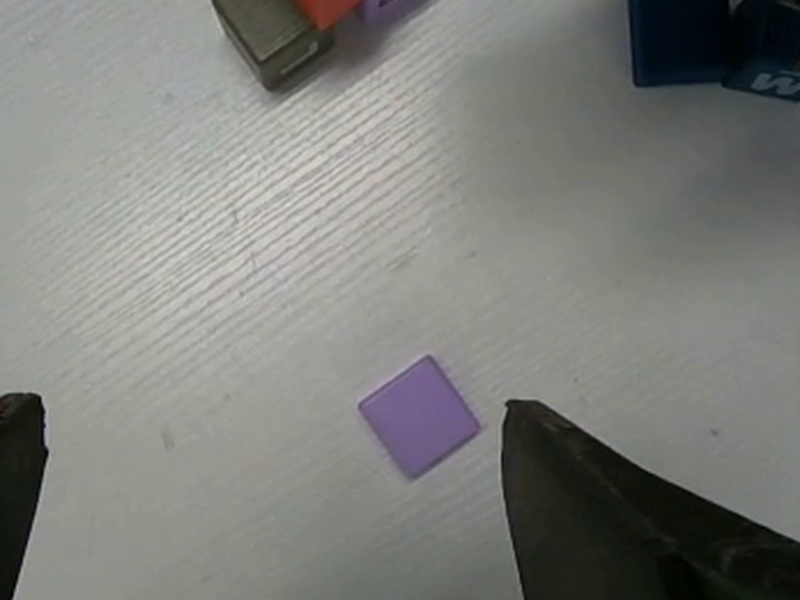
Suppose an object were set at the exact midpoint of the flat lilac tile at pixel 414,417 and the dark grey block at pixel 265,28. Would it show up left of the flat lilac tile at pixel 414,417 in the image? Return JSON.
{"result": "yes"}
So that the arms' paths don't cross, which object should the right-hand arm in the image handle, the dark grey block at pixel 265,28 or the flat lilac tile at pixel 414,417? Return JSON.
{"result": "the flat lilac tile"}
